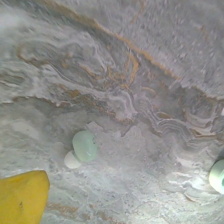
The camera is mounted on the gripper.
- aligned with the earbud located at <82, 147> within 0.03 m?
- No.
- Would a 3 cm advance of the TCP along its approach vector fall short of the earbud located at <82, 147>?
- Yes.
